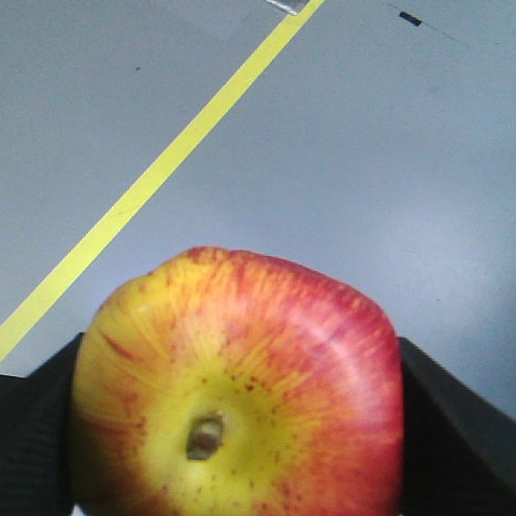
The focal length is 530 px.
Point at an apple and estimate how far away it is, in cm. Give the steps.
Location: (238, 381)
Endpoints: (73, 381), (401, 381)
Size in the image = 401 - 73 = 328 px
Real size: about 6.1 cm
Distance from the camera = focal length * real size / size in the image = 530 * 6.1 / 328 = 9.9 cm
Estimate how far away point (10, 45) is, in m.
1.432
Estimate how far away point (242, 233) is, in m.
1.214
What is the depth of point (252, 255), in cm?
10.8
